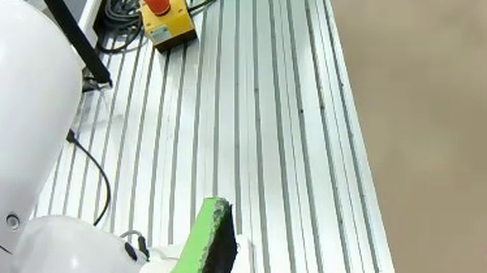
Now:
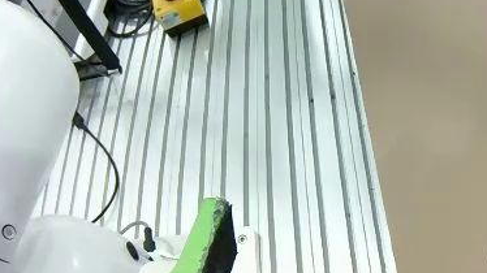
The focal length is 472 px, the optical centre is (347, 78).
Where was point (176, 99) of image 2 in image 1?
[166, 113]
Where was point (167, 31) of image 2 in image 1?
[156, 46]
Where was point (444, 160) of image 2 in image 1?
[436, 159]
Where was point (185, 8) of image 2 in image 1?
[175, 23]
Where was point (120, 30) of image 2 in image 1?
[109, 46]
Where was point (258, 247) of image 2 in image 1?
[251, 255]
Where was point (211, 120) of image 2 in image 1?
[202, 132]
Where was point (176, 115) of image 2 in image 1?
[167, 128]
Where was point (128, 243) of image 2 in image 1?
[126, 244]
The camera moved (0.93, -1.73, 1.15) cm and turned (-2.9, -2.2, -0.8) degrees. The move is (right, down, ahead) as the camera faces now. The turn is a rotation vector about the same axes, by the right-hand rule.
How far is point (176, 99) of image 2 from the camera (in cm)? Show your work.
Match in image 1: (166, 113)
Lens distortion: too large to triangulate
Depth by eye ≈ 65.7 cm
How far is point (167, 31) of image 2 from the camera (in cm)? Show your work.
Match in image 1: (156, 46)
Lens distortion: too large to triangulate
Depth by eye ≈ 72.5 cm
